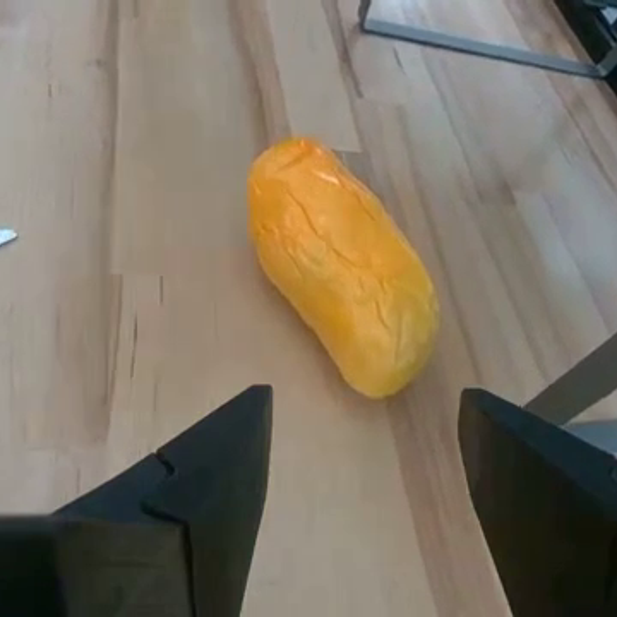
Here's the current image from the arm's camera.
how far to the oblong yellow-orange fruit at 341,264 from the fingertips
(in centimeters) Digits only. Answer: 11.0
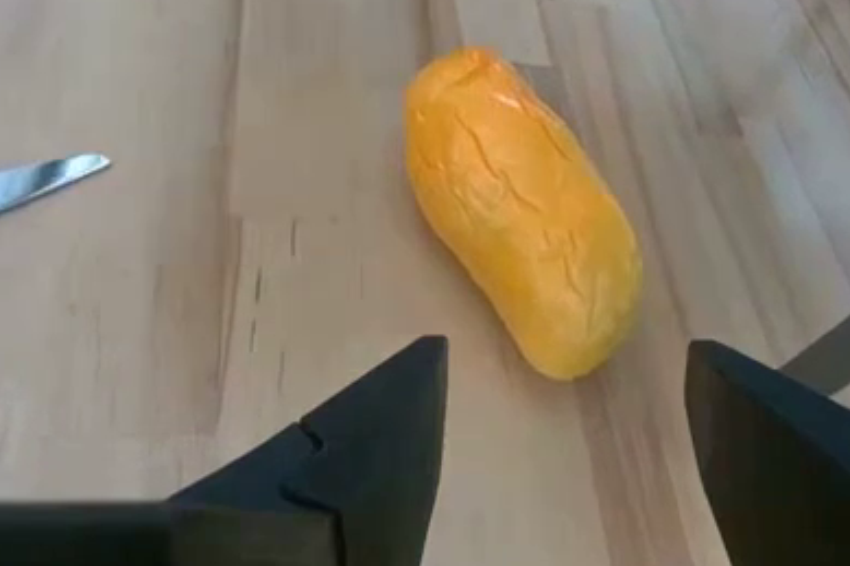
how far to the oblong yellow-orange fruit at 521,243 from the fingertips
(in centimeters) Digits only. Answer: 10.8
